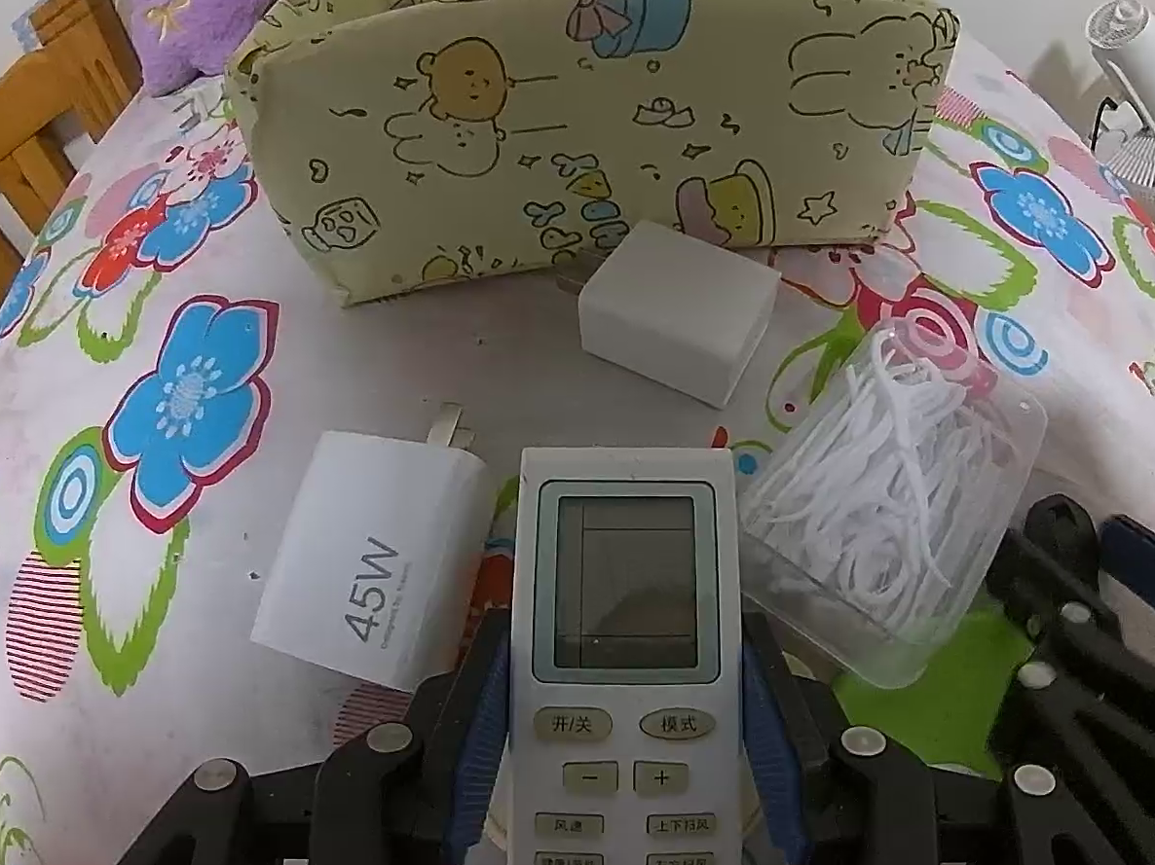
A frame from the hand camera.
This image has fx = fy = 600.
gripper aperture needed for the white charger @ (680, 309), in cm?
About 4.8 cm.
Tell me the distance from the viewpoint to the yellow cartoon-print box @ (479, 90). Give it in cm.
11.8 cm or so.
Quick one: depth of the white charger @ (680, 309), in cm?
The camera is 15.2 cm from the white charger @ (680, 309).
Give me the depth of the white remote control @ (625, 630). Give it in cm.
10.6 cm, roughly.
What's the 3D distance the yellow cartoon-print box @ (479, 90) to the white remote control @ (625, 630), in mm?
The distance is about 125 mm.
